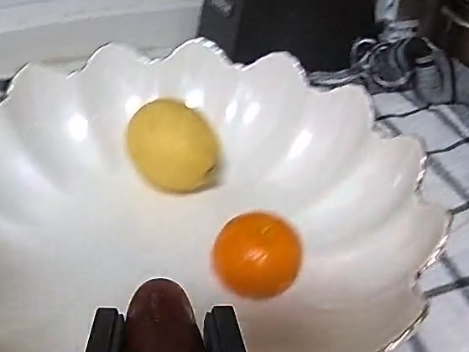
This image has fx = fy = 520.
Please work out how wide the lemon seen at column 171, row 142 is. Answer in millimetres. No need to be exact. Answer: Approx. 54 millimetres
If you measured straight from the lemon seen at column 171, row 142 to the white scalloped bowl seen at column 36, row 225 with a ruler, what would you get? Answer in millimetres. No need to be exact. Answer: Approx. 98 millimetres
